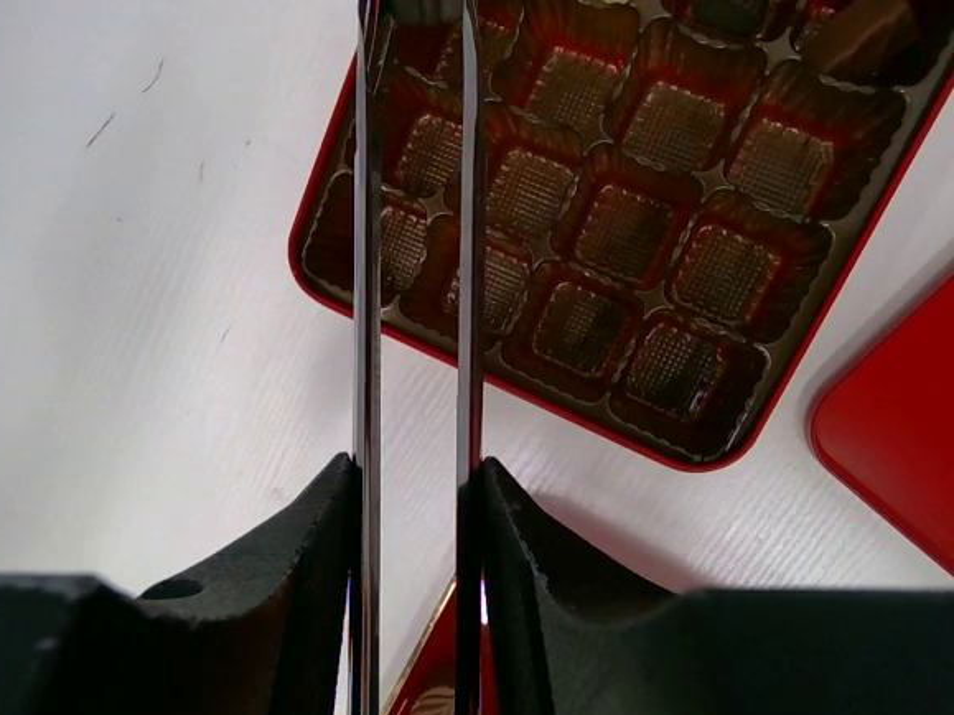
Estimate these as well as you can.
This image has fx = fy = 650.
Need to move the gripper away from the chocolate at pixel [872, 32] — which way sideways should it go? left
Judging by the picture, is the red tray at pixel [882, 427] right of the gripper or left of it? right
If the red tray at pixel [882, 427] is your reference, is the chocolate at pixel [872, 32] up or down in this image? up
